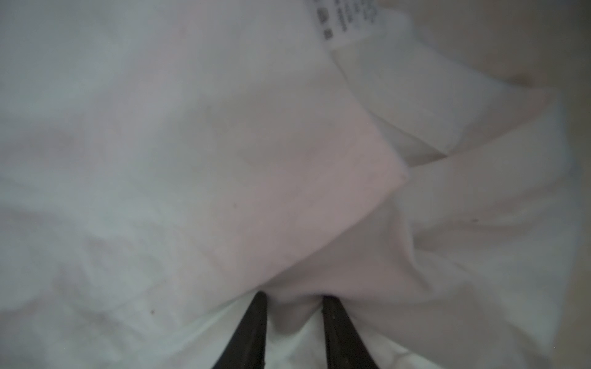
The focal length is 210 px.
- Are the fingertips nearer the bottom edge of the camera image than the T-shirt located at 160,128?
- yes
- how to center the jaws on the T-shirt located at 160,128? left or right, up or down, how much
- 2.0 inches to the left and 2.7 inches up
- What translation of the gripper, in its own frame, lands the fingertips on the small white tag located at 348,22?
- 0.9 inches to the right, 4.0 inches up and 1.2 inches forward
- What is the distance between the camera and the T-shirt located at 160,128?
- 3.2 inches
